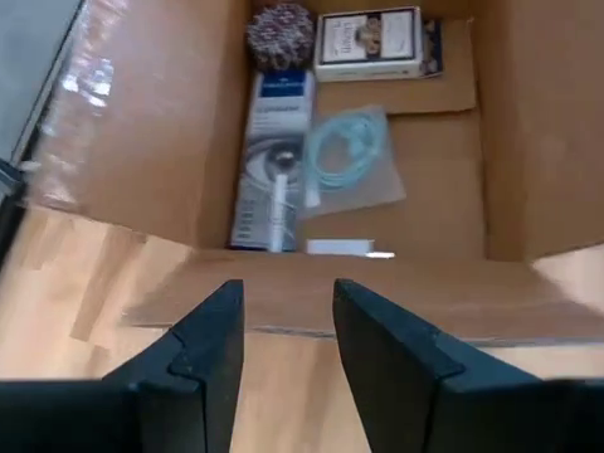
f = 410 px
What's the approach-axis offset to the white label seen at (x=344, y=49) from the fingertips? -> 294 mm.
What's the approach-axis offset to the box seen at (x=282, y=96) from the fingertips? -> 284 mm.
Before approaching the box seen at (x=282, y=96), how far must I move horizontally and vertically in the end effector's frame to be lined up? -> Right 12 mm, up 44 mm.
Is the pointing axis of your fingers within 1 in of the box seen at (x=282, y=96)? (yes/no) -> No.
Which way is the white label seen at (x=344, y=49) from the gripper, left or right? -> Right.
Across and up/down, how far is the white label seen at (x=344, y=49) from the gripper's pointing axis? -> Right 66 mm, up 83 mm.
